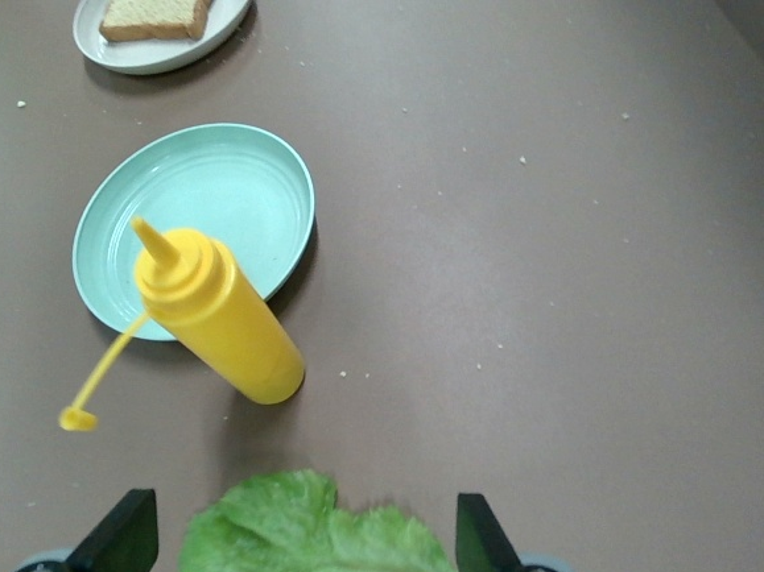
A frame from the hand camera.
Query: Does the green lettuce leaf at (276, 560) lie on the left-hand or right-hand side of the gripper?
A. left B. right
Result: A.
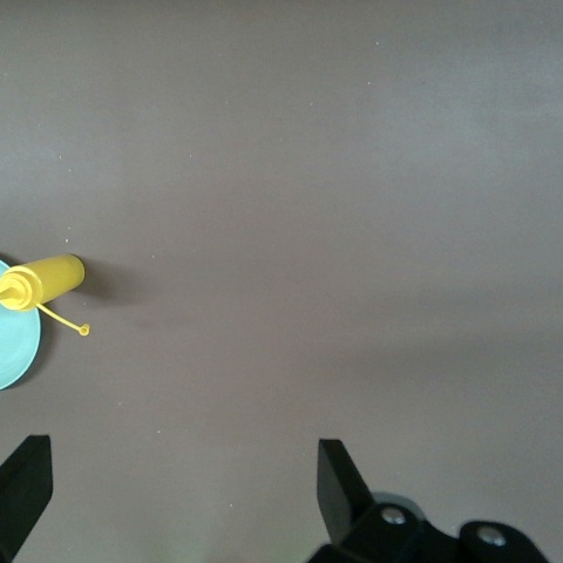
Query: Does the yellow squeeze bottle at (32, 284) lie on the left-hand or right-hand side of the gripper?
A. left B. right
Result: A.
